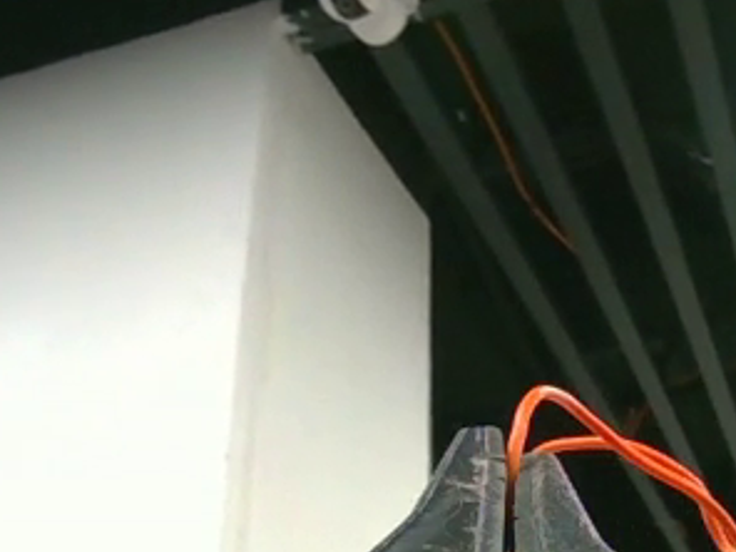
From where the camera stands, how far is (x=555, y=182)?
1.92 m

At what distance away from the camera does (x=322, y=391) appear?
4.643ft

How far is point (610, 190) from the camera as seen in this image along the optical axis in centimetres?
205.4

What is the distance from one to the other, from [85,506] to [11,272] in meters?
0.40

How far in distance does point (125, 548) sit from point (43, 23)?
88.6 cm

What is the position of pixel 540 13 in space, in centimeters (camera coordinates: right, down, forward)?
(27.6, -41.2, 169.5)

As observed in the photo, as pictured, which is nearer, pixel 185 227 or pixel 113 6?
pixel 185 227

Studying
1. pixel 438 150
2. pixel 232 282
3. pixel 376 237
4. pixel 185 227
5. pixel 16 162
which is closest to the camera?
pixel 232 282

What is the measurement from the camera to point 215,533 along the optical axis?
43.80 inches

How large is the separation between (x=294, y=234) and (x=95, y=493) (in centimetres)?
43.0

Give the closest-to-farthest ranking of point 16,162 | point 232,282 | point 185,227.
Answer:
point 232,282, point 185,227, point 16,162

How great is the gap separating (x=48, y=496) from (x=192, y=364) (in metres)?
0.21

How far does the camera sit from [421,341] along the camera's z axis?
1802mm

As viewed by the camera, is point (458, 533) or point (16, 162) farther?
point (16, 162)

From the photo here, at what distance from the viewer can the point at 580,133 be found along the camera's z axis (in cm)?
192.8

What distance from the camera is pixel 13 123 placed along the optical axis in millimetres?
1646

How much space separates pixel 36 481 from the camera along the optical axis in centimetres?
124.7

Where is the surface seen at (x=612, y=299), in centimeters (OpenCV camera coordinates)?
(52.6, 5.1, 225.3)

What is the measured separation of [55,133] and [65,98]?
6.8cm

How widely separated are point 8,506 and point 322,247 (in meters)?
0.53

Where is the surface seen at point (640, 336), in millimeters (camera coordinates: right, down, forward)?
(630, 141, 2419)

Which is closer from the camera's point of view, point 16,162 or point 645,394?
point 16,162

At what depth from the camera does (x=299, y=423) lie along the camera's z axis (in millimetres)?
1335
